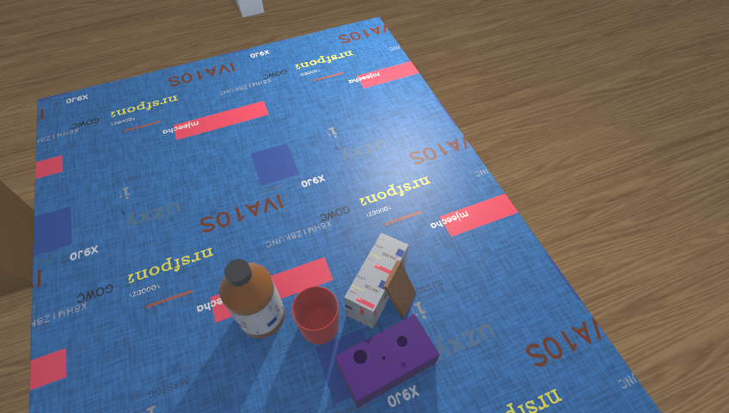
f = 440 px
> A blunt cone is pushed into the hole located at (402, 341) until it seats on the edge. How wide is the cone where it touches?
1.4 centimeters
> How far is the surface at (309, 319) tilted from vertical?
89 degrees
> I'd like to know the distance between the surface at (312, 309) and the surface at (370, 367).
13.3 centimeters
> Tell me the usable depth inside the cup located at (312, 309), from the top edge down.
6.7 centimeters
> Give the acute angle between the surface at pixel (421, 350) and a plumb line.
90 degrees
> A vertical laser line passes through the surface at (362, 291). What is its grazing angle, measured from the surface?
90 degrees
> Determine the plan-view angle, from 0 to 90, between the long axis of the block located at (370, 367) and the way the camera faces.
63 degrees
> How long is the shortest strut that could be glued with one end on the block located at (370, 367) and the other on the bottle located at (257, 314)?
9.9 centimeters
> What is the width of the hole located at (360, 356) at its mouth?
1.8 centimeters
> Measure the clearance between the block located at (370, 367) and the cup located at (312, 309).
3.2 centimeters
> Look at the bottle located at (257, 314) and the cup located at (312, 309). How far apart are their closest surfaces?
2.3 centimeters
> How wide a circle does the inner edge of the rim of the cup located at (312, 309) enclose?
5.9 centimeters
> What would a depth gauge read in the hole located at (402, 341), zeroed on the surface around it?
1.1 centimeters
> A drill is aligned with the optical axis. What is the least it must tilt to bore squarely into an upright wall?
56 degrees
